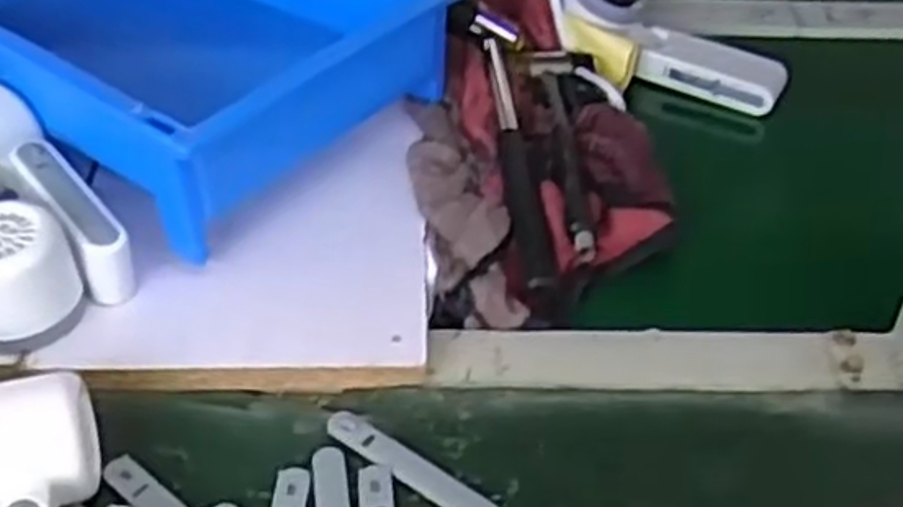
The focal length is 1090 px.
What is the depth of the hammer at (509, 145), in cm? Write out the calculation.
Edges: (466, 0), (552, 288)
Real size across the line of sight ≈ 18.0 cm
Size in pixels = sqrt((552 - 466)^2 + (288 - 0)^2) = 301 px
Distance from the camera = focal length * real size / size in pixels = 1090 * 18.0 / 301 = 65.2 cm
